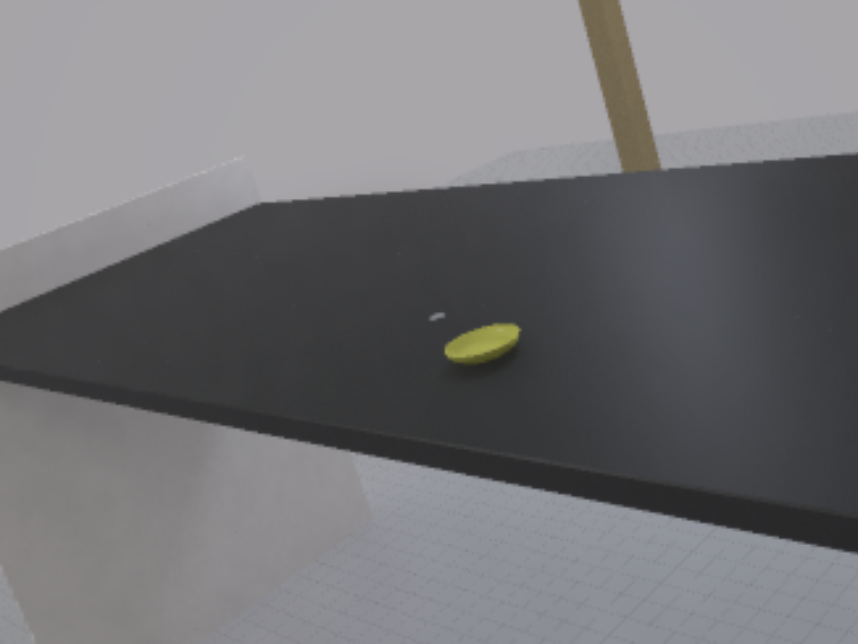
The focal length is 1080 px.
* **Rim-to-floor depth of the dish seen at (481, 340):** 1 cm
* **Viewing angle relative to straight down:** 73°
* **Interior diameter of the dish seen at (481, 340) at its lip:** 8 cm
